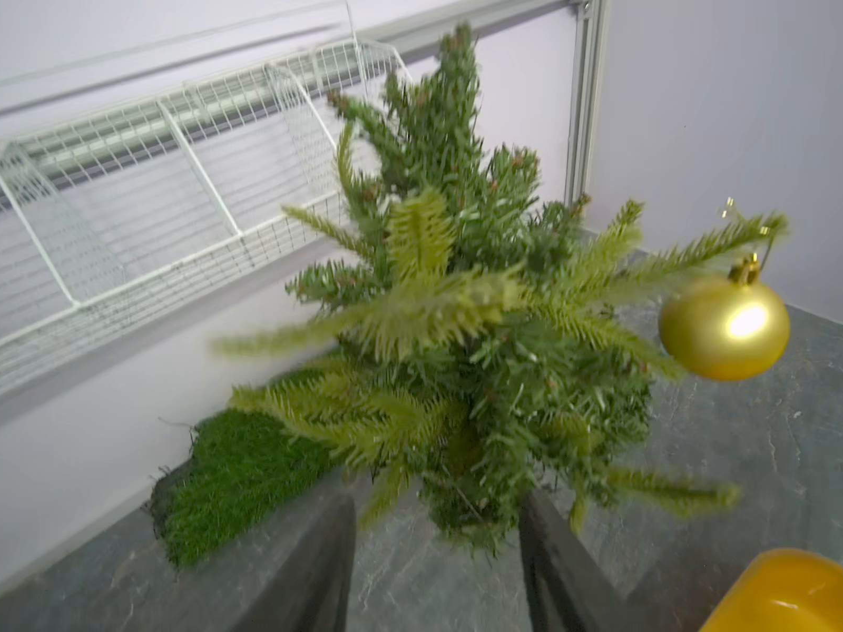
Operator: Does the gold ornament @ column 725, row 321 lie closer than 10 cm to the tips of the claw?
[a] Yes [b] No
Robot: [b]
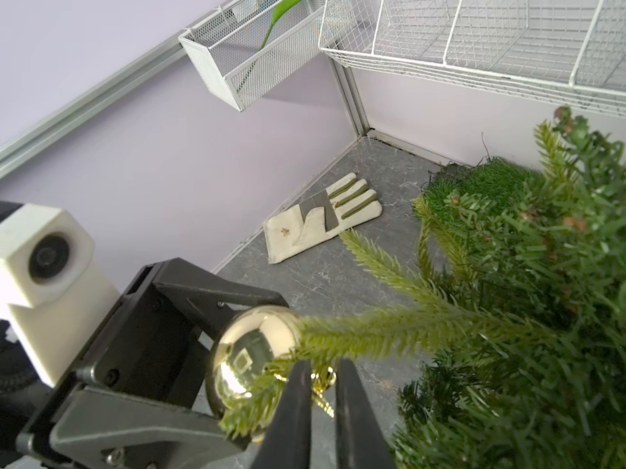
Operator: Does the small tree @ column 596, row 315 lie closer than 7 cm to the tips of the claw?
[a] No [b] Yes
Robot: [a]
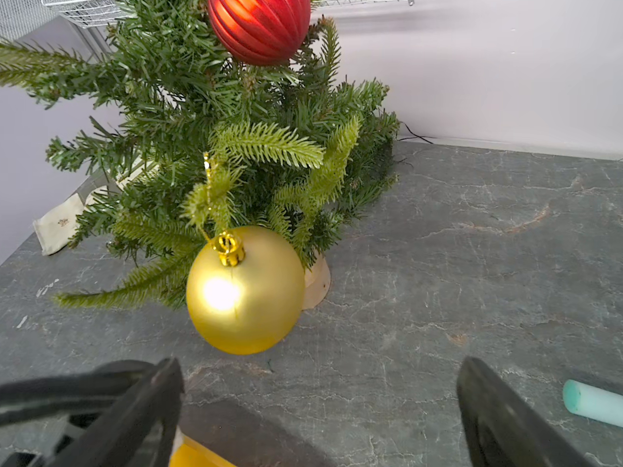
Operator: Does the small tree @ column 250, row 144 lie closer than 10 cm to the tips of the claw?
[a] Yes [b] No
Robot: [b]
